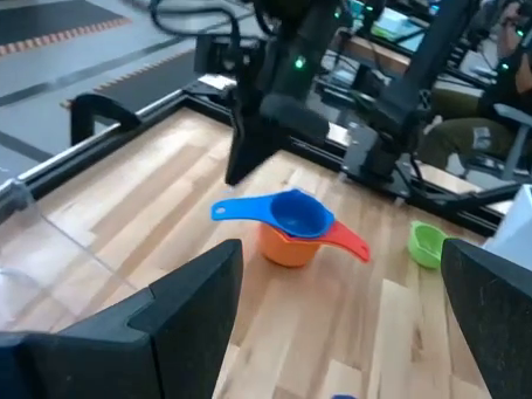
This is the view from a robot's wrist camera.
Is the blue cup seen at (288,210) left or right of the gripper, and by how much? Round it.
4 cm to the left

Distance of the blue cup seen at (288,210) from the lens? Round it.
approximately 46 cm

